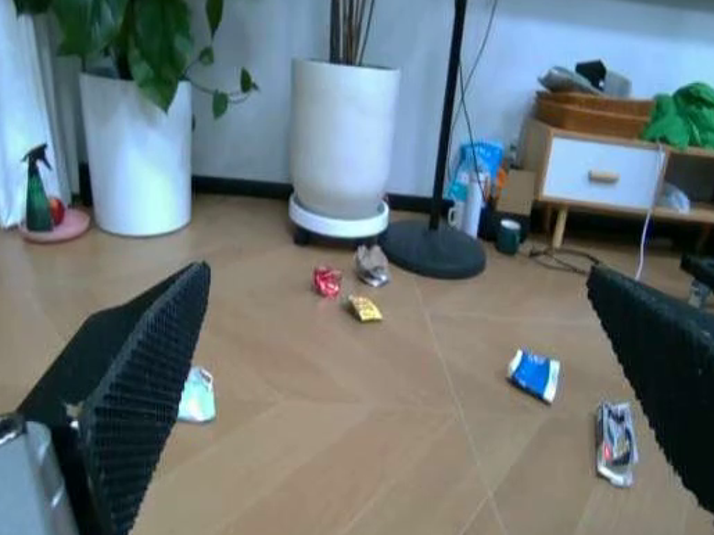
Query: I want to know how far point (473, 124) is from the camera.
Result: Depth: 210.0cm.
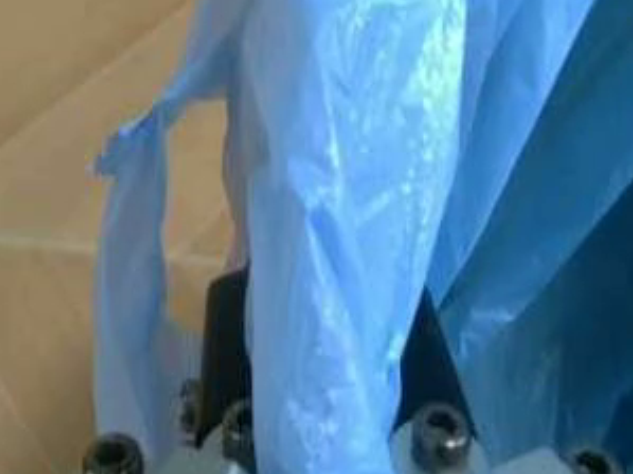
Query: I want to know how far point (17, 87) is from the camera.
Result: Depth: 53.6cm.
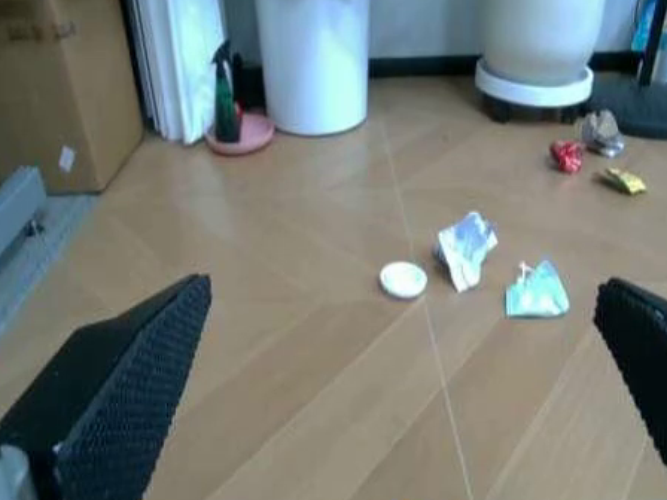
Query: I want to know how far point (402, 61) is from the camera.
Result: Depth: 202.3cm.
